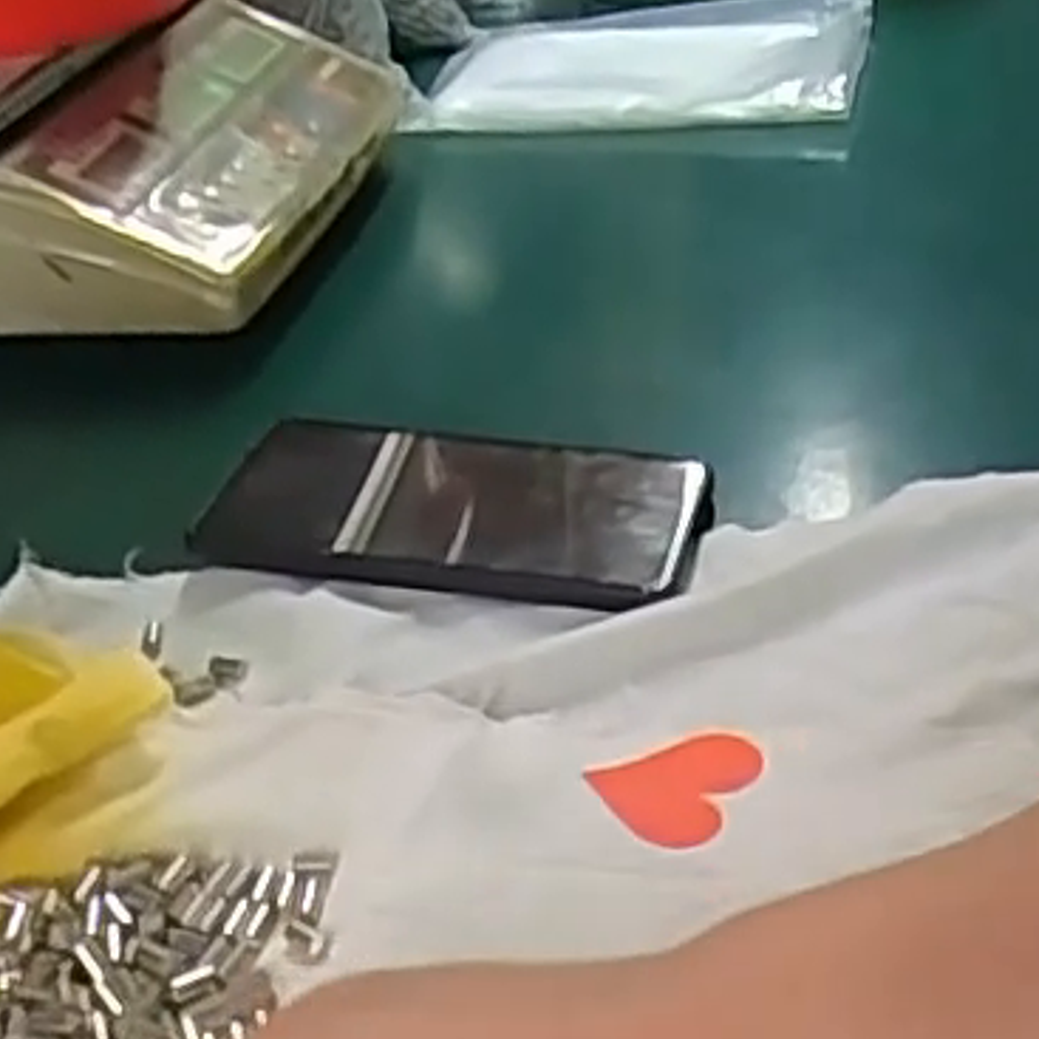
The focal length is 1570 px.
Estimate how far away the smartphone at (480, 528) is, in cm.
52.7
